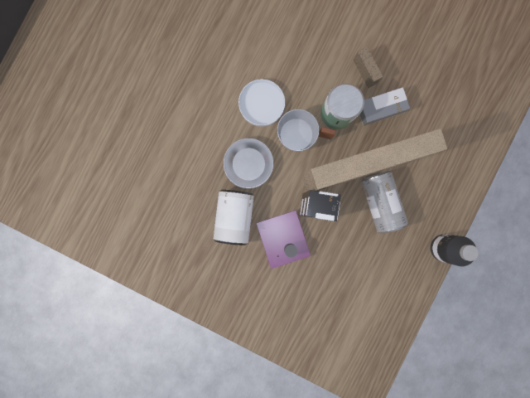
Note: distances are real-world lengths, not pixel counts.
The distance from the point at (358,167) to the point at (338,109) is 0.15 meters.
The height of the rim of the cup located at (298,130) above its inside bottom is 0.05 meters.
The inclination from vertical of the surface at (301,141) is 90°.
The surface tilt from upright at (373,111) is 90°.
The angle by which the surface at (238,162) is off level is 0°.
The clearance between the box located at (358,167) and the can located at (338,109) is 0.07 meters.
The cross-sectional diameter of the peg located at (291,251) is 0.03 meters.
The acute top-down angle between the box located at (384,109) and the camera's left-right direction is 18°.
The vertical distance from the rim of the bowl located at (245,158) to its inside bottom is 0.02 meters.
